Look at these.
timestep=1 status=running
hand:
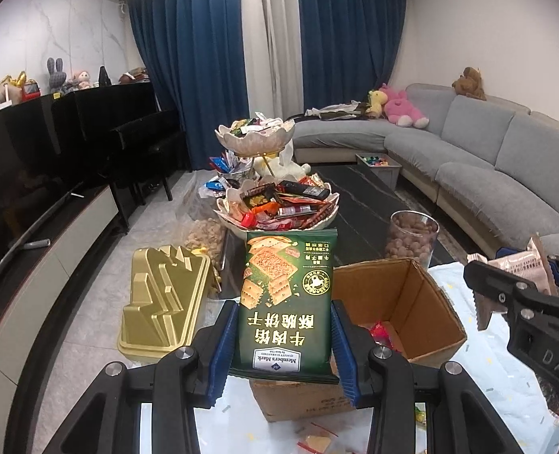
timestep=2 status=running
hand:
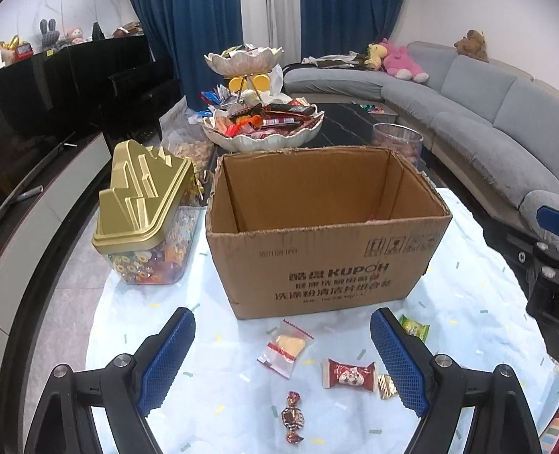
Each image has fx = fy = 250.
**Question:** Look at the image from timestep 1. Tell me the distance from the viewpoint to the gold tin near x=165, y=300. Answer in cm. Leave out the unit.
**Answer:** 29.6

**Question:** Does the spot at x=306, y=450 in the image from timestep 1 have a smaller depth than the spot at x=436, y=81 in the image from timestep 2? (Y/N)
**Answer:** Y

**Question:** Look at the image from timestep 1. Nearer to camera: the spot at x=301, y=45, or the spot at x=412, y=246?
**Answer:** spot at x=412, y=246

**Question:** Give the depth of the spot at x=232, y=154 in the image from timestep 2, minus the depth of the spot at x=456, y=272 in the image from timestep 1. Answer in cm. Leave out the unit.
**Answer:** -15.4

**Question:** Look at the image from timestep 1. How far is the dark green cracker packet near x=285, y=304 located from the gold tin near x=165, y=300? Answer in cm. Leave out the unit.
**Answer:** 24.9

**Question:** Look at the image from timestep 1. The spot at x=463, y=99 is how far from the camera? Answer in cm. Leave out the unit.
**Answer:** 142.7

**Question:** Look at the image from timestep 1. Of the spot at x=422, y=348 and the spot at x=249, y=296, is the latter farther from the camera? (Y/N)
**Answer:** N

